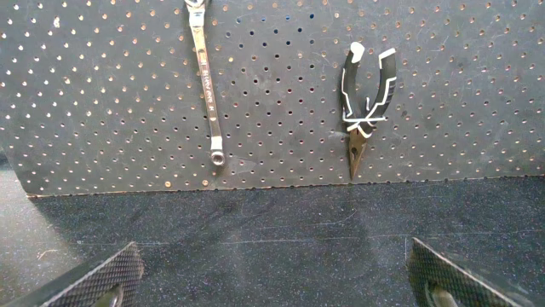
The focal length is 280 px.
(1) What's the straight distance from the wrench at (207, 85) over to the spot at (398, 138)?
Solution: About 24.3 centimeters
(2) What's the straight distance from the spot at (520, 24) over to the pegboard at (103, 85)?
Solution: About 46.3 centimeters
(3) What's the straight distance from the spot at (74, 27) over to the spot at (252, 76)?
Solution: About 20.0 centimeters
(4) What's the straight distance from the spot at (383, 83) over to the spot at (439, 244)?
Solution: About 17.6 centimeters
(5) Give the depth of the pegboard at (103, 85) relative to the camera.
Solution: About 32.4 centimeters
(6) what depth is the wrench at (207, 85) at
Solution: About 30.8 centimeters
